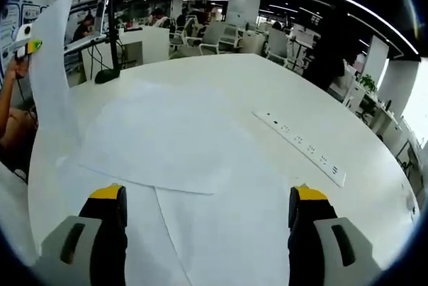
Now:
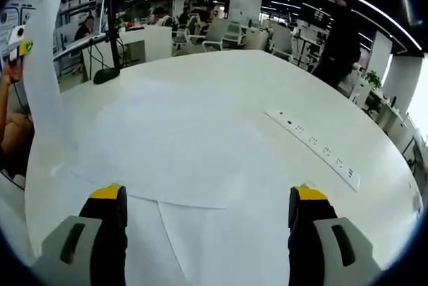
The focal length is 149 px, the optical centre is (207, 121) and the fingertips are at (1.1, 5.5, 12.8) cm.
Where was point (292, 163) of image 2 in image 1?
[277, 159]
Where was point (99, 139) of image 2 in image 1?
[101, 134]
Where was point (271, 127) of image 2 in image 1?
[259, 127]
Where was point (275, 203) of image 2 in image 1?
[261, 194]
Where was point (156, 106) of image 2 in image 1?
[154, 105]
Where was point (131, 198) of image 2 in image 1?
[130, 185]
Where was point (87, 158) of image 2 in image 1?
[90, 150]
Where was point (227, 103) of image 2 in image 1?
[219, 104]
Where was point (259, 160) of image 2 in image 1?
[246, 155]
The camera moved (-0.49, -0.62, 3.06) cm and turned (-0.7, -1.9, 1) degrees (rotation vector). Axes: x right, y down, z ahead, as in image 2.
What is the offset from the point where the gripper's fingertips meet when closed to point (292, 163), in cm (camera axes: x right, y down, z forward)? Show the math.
Same point in image 1: (277, 159)
Lens distortion: too large to triangulate
Estimated depth ≈ 21.9 cm
Right of the camera ≈ 14.4 cm
Down from the camera ≈ 7.2 cm
From the fingertips = (right, down, depth) - fingertips = (14.4, 7.2, 21.9) - (1.1, 5.5, 12.8) = (13.3, 1.7, 9.1) cm
Between the fingers? no
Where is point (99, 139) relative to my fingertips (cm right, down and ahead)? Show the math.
Same point in image 1: (101, 134)
Lens distortion: significant, but it mostly cancels in the depth
With the camera's turn undone = (101, 134) rotated by (0.7, 1.9, -1) degrees = (109, 134)
Disparity in x = 109 - 99 = 10 px
Pixels from centre = 109 - 207 = -98 px
Depth = (focal length · move right - pixels from centre · move ahead) / disparity = (149 · (-0.49) - (-98) · 3.06) / 10 = (-73.01 - (-299.88)) / 10 = 226.87 / 10 = 22.7 cm
Right of the camera ≈ -20.5 cm
Down from the camera ≈ 3.4 cm
From the fingertips = (right, down, depth) - fingertips = (-20.5, 3.4, 22.7) - (1.1, 5.5, 12.8) = (-21.6, -2.1, 9.9) cm
Between the fingers? no
